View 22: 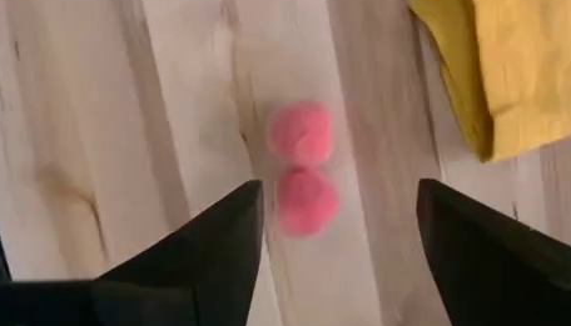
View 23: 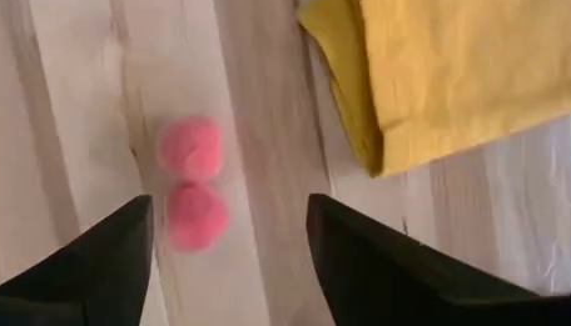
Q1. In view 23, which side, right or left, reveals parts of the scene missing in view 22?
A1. right

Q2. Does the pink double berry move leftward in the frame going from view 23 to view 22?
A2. no

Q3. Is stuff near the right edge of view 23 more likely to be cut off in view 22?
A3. yes

